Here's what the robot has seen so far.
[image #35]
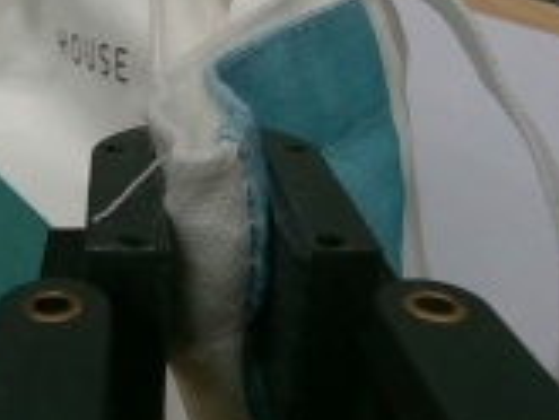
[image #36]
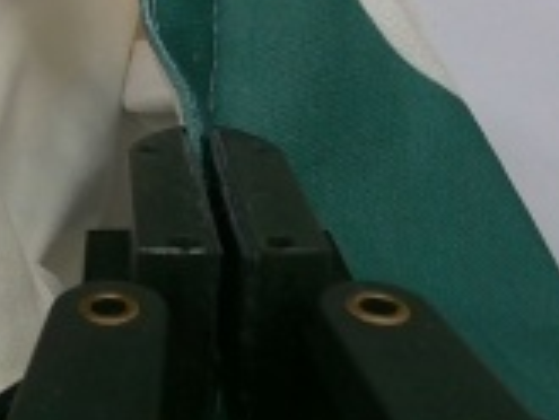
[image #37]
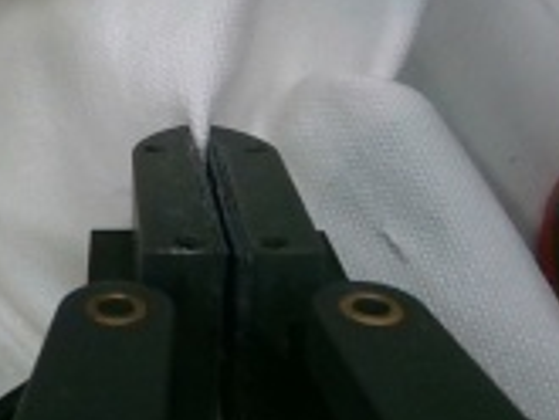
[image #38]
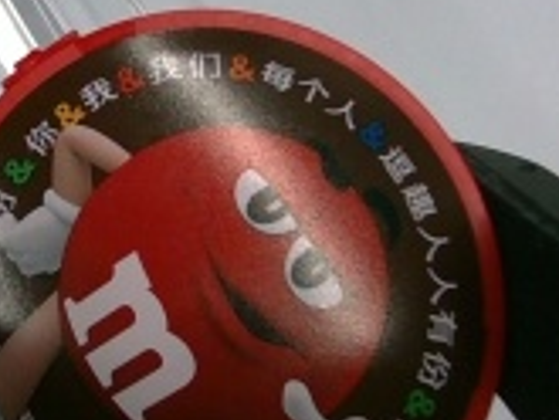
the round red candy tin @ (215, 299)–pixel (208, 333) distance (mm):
3
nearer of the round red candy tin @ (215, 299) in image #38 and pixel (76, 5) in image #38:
round red candy tin @ (215, 299) in image #38
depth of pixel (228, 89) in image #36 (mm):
158
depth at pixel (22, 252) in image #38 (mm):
69
